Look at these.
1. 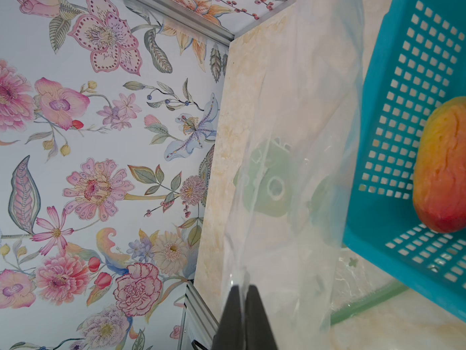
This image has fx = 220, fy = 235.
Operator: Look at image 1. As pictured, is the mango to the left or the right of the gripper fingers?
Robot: right
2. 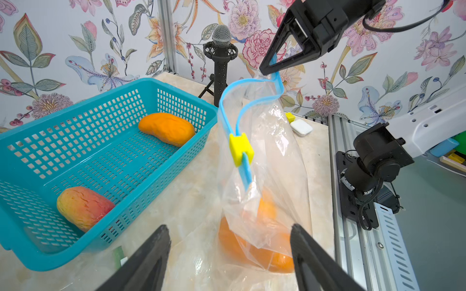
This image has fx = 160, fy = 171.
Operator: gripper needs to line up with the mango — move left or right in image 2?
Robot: left
